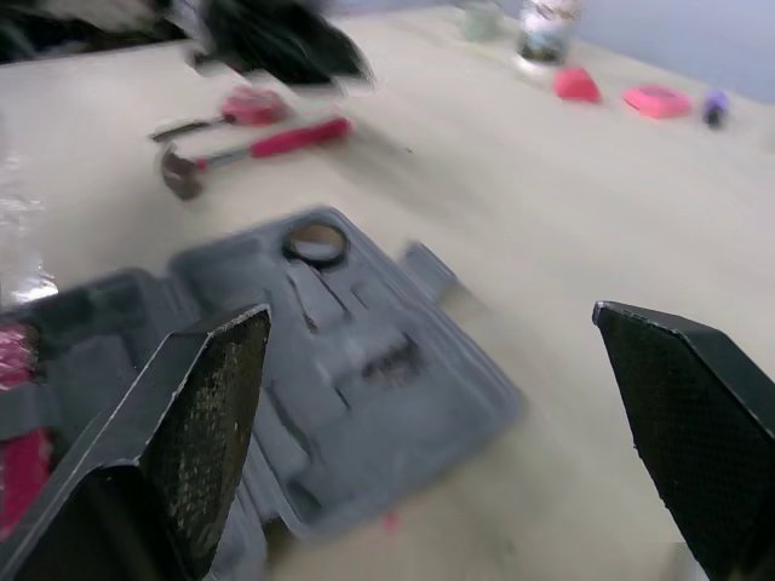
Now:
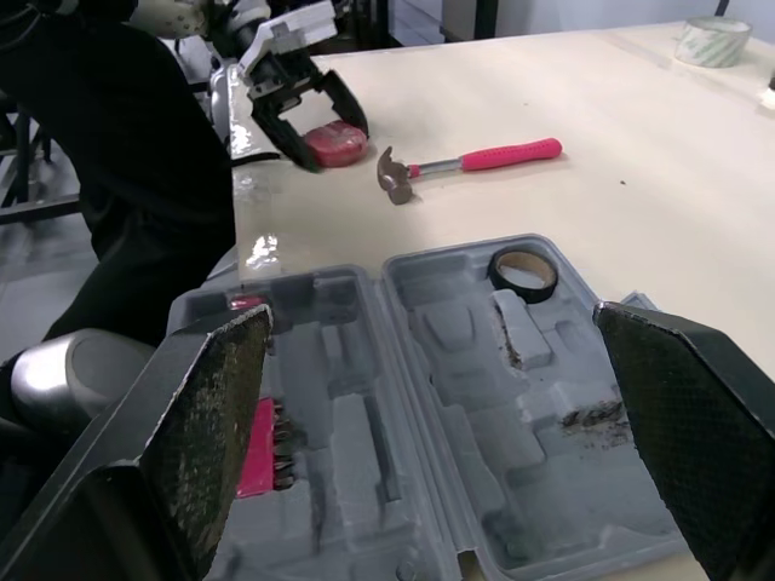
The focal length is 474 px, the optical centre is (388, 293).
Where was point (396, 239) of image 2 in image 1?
[182, 234]
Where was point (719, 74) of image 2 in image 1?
[483, 48]
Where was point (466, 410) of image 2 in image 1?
[267, 386]
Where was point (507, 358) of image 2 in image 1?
[305, 327]
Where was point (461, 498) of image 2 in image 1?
[263, 469]
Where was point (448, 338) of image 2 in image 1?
hidden
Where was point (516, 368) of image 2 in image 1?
[313, 334]
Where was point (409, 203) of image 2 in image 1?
[198, 197]
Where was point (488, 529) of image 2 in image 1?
[295, 489]
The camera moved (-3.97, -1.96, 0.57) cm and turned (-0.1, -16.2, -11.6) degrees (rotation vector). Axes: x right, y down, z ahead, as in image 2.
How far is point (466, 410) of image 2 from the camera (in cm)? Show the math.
Same point in image 1: (267, 386)
Lens distortion: small
With the camera's turn undone = (267, 386) rotated by (0.1, 16.2, 11.6) degrees = (387, 370)
Parallax in x = 387 - 466 = -79 px
Pixels from centre = 387 - 388 = -1 px
Depth = (focal length * move right - pixels from centre * move ahead) / parallax = (474 * (-3.97) - (-1) * 0.57) / (-79) = (-1881.78 - (-0.57)) / (-79) = -1881.21 / (-79) = 23.8 cm
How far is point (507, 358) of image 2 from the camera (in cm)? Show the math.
Same point in image 1: (305, 327)
Lens distortion: small
With the camera's turn undone = (305, 327) rotated by (0.1, 16.2, 11.6) degrees = (434, 322)
Parallax in x = 434 - 507 = -73 px
Pixels from centre = 434 - 388 = 46 px
Depth = (focal length * move right - pixels from centre * move ahead) / parallax = (474 * (-3.97) - 46 * 0.57) / (-73) = (-1881.78 - 26.22) / (-73) = -1908 / (-73) = 26.1 cm
